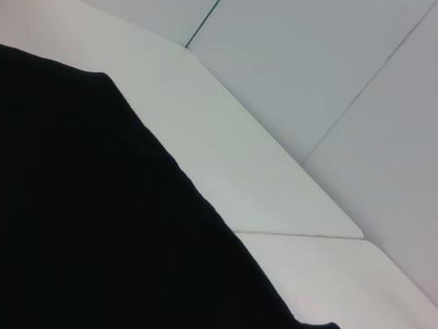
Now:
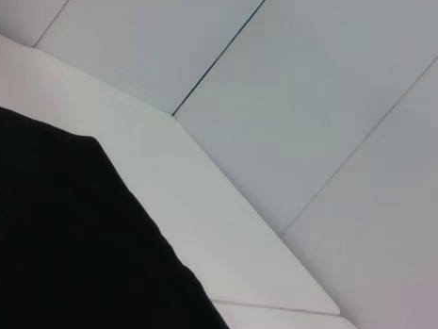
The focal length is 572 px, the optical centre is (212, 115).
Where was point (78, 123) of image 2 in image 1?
[88, 59]
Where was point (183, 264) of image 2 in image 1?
[204, 198]
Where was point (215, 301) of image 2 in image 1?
[237, 232]
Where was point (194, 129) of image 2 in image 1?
[209, 60]
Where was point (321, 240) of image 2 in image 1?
[342, 166]
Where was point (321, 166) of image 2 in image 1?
[341, 91]
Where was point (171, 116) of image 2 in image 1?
[185, 47]
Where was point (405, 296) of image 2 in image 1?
[429, 218]
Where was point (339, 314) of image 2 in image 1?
[363, 237]
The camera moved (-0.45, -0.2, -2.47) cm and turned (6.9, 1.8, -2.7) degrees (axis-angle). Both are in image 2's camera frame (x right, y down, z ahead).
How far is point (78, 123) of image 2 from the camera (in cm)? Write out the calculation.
Same point in image 1: (88, 59)
Lens distortion: small
With the camera's turn undone = (88, 59) rotated by (-6.9, -1.8, 2.7) degrees = (71, 122)
Parallax in x = 71 - 78 = -7 px, too small to triangulate
Depth by eye ≈ 83.2 cm
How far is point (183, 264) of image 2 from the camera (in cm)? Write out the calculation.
Same point in image 1: (204, 198)
Lens distortion: small
With the camera's turn undone = (204, 198) rotated by (-6.9, -1.8, 2.7) degrees = (180, 269)
Parallax in y = 269 - 264 = 5 px, too small to triangulate
Depth by eye ≈ 68.1 cm
